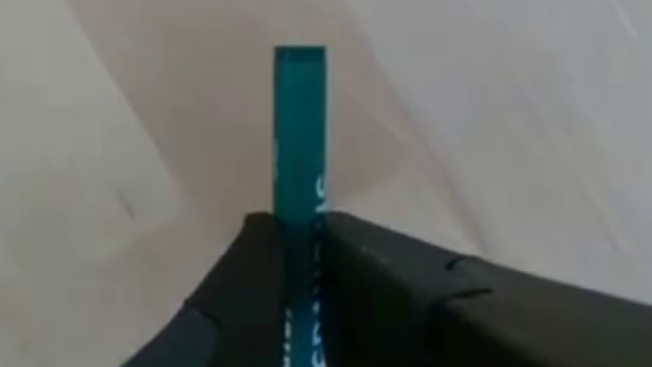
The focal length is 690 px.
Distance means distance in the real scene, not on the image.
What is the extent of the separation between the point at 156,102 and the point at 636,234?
10.2 centimetres

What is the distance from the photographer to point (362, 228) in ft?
0.323

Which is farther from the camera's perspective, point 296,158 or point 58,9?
point 58,9

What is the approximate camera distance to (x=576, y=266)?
15.2cm

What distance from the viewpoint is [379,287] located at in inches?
3.09

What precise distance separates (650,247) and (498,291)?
9.5 cm

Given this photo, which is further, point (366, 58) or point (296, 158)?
point (366, 58)

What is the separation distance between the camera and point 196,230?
14.5 cm

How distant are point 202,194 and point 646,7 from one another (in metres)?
0.096

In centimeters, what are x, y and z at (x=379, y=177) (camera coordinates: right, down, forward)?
(1.0, -0.2, 14.5)

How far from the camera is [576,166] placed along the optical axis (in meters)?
0.148

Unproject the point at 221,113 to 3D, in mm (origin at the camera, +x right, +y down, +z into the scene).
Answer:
(-22, -14, 140)

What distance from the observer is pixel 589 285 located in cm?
15.4

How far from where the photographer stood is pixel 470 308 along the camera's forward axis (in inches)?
2.56

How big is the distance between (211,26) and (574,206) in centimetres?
8.3

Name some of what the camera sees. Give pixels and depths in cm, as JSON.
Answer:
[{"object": "short dark-green crayon", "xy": [298, 149], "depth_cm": 10.0}]

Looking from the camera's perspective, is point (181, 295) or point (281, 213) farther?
point (181, 295)

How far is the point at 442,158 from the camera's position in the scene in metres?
0.145
